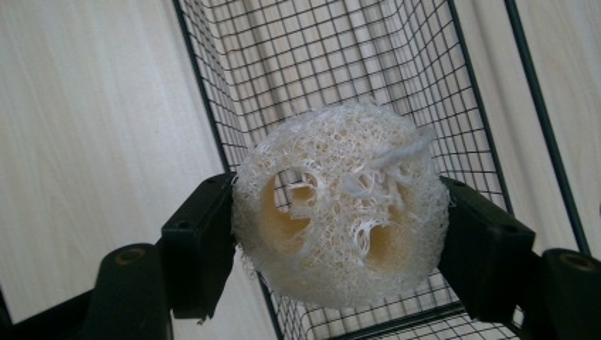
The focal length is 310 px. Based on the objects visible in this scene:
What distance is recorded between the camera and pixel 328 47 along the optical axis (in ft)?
0.806

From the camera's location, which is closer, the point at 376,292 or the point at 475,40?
the point at 376,292

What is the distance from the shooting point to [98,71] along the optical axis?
25.4 centimetres

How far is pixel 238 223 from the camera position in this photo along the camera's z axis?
0.081m

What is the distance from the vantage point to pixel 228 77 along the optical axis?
25.0 cm

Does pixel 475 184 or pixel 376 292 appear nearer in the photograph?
pixel 376 292

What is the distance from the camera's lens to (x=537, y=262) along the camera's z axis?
0.065 meters

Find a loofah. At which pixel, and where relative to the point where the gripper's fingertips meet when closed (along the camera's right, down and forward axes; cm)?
(340,206), offset (0.1, 0.2, -4.2)

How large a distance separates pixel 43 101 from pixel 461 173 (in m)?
0.350

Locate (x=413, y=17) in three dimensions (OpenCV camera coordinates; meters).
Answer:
(0.089, -0.120, 0.242)

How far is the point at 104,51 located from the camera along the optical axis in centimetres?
25.4

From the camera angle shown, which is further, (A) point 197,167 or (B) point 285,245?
(A) point 197,167

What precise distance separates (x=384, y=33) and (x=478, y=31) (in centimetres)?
7.3

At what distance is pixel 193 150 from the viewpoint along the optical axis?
9.98 inches

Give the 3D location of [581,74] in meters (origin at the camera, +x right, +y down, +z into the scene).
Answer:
(0.219, -0.074, 0.238)

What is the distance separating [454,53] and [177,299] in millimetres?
258

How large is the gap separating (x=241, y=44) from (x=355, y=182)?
216mm

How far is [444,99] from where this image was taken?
0.243m
